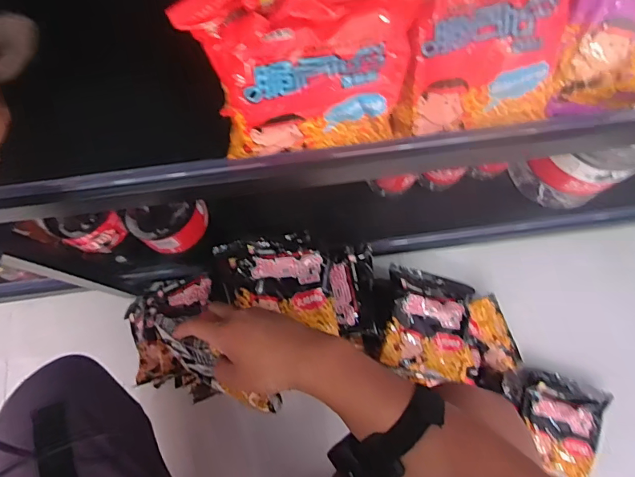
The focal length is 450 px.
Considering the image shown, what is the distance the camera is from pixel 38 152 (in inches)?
16.99

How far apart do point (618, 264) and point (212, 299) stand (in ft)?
2.971

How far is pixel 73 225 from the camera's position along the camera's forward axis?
1.846ft

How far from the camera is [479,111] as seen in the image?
35.9 centimetres

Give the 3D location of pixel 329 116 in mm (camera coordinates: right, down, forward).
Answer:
(8, -91, 327)

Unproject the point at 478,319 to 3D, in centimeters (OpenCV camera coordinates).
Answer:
(29.9, 14.8, 88.4)

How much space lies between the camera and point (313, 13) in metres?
0.263

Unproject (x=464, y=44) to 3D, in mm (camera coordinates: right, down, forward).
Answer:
(105, -140, 319)

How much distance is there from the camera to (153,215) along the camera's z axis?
1.840 ft

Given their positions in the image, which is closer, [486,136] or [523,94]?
[523,94]

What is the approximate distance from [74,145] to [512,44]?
421 mm

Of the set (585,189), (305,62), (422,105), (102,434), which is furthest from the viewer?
(585,189)

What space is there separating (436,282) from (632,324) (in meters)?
0.629

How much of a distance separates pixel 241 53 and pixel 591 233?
3.372 feet

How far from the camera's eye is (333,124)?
0.337 meters

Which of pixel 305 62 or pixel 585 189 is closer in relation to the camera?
pixel 305 62

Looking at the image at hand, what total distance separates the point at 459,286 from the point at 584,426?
0.359 meters

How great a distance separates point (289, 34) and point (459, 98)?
6.12 inches

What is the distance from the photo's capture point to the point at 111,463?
0.485 m

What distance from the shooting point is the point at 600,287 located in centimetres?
108.7

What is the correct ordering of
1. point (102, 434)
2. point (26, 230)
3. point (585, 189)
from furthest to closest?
point (585, 189), point (26, 230), point (102, 434)

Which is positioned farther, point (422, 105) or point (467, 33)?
point (422, 105)

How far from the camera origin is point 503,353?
88.0cm
